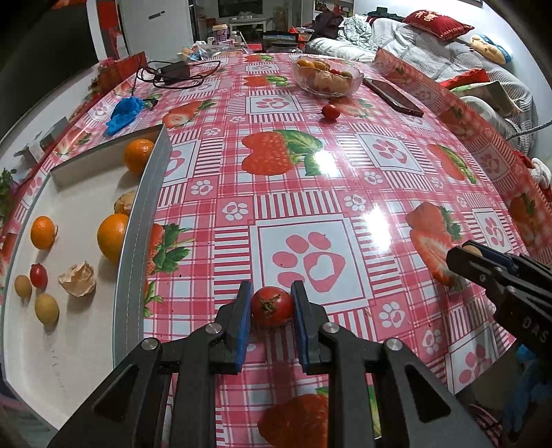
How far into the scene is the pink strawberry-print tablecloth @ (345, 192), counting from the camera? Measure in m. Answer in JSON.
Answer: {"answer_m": 0.168}
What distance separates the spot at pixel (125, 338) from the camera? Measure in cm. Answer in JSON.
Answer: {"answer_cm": 8.5}
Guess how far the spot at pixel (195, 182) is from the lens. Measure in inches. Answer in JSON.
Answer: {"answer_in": 6.8}
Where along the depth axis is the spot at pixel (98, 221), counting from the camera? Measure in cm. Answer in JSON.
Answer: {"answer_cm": 15.3}
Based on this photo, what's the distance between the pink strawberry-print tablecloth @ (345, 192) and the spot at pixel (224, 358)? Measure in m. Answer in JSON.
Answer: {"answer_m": 0.152}
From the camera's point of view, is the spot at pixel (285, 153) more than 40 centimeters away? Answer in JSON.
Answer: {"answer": false}
